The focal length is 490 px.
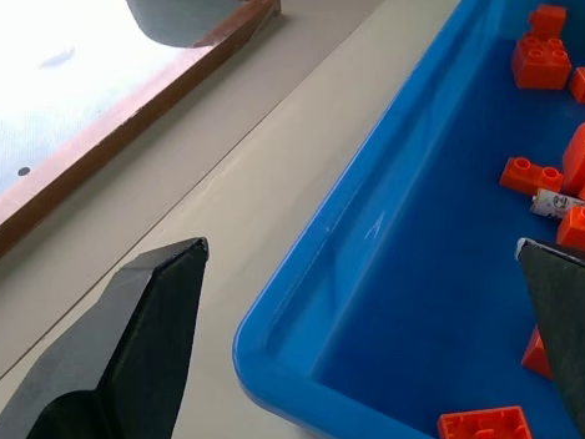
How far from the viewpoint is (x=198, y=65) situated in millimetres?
325

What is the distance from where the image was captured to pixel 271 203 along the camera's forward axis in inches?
10.17

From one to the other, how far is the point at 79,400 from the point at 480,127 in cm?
28.2

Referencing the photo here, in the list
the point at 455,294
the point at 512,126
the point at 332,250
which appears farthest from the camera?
the point at 512,126

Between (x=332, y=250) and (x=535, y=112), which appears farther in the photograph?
(x=535, y=112)

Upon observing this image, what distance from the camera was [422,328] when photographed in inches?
8.19

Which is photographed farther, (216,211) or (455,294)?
(216,211)

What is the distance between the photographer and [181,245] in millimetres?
96

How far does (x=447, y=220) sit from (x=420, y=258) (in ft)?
0.10

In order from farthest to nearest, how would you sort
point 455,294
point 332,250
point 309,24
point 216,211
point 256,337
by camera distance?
point 309,24, point 216,211, point 455,294, point 332,250, point 256,337

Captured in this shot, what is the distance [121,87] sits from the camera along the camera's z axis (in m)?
0.31

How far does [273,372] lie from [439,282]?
11.1 centimetres

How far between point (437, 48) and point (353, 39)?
0.406 ft

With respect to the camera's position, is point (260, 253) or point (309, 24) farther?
point (309, 24)

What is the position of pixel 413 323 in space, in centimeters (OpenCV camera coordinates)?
(5.2, 4.5, 21.0)

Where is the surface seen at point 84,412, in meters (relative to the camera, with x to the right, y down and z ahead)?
(-0.026, 0.024, 0.061)

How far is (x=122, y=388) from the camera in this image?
0.06m

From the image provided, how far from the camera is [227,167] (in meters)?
0.28

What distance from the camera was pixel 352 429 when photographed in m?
0.13

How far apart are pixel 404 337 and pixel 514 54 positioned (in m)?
0.23

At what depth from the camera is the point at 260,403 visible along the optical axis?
0.14 metres

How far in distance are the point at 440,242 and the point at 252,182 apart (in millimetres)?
104

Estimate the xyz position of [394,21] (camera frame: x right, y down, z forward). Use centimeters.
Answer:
(7.9, -15.2, 37.7)
